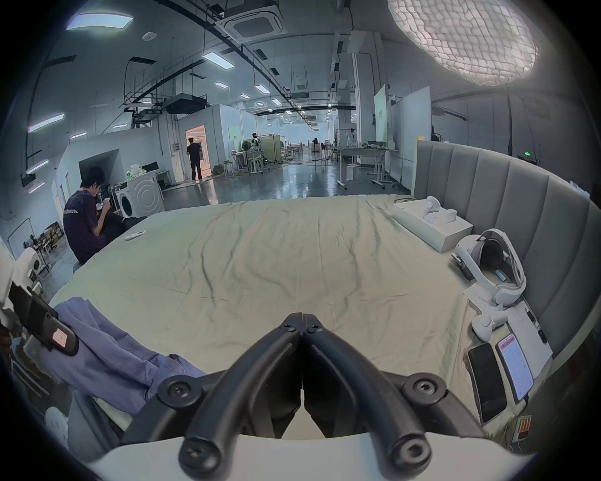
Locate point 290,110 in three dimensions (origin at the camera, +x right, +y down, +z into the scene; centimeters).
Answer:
(-38.0, -509.1, 575.2)

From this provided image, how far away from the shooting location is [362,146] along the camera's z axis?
283.2 cm

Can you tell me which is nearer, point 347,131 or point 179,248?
point 179,248

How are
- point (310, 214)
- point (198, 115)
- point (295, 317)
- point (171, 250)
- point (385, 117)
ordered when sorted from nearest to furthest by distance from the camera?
point (295, 317)
point (171, 250)
point (310, 214)
point (385, 117)
point (198, 115)

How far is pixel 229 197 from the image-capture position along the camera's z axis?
336.2cm

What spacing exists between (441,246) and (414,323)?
0.314 meters

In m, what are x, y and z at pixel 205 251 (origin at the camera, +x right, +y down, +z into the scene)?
(-0.331, 0.038, 0.567)

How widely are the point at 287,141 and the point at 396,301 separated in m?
7.089

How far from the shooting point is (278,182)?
4.013 metres

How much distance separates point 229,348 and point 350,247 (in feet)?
1.385

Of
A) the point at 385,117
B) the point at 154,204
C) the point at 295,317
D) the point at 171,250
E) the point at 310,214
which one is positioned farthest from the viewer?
the point at 385,117

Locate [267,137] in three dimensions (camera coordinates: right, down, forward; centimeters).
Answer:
(-124.2, -393.9, 600.5)

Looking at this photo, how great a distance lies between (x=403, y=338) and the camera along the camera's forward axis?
0.855 ft

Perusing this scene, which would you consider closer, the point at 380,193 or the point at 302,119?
the point at 380,193

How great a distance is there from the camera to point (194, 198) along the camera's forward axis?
3.766m

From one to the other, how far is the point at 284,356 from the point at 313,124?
24.276 feet

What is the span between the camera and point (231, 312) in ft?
1.131

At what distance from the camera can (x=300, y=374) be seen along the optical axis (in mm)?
78

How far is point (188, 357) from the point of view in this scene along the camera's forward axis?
24.4 cm

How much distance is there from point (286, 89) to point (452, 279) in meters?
8.352

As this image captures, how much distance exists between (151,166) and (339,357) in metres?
8.415

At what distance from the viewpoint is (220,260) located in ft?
1.684
